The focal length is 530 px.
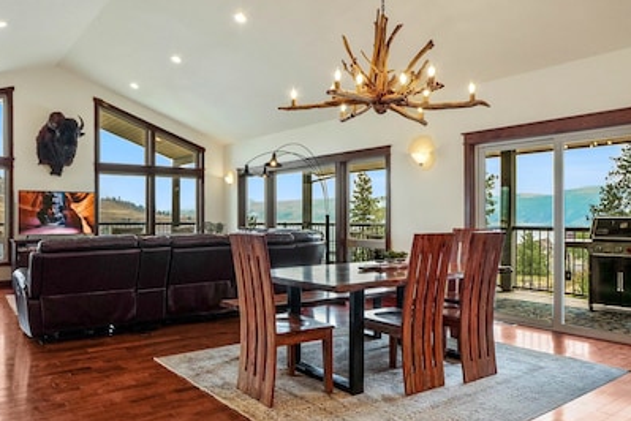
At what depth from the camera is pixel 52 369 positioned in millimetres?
3619

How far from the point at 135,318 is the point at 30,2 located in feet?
12.2

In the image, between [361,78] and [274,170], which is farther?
[274,170]

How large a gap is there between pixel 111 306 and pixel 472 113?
14.6 ft

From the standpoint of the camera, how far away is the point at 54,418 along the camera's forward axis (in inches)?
108

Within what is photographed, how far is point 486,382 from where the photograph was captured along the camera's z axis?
3739 millimetres

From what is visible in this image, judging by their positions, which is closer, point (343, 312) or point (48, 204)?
point (343, 312)

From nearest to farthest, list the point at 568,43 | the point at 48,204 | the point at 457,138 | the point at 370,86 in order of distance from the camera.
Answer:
the point at 370,86, the point at 568,43, the point at 457,138, the point at 48,204

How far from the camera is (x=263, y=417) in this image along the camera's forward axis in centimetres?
292

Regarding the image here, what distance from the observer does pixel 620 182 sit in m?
5.31

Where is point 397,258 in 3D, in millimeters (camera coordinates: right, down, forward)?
(674, 416, 4596)

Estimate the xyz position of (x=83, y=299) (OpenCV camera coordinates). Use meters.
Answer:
(-2.09, 0.80, 4.46)

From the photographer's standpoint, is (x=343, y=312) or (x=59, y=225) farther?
(x=59, y=225)

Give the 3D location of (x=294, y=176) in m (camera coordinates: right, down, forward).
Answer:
(-0.39, -0.57, 9.06)

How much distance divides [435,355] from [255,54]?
4637mm

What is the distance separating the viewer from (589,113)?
536 centimetres

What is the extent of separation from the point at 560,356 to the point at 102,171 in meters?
7.86

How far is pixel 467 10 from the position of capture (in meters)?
5.11

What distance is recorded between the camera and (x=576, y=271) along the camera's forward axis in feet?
18.4

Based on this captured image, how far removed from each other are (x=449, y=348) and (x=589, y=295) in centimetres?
202

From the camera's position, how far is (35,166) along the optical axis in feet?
28.0

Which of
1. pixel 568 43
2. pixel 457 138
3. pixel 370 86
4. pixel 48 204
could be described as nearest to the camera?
pixel 370 86

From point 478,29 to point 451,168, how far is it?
167cm
